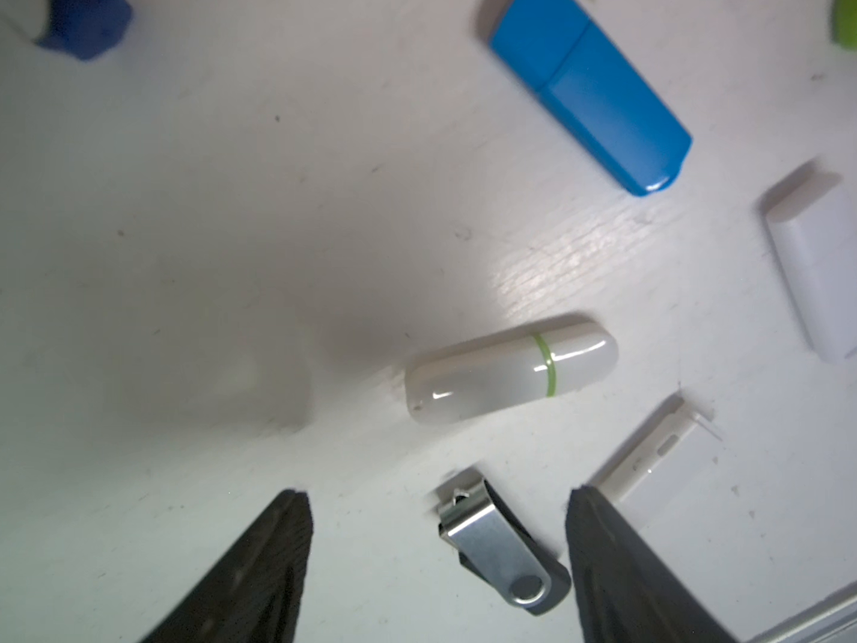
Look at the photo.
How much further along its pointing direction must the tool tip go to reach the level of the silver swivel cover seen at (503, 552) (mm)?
14 mm
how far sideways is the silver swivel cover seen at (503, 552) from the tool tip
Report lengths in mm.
18 mm to the right
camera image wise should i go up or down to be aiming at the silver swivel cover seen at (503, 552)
down
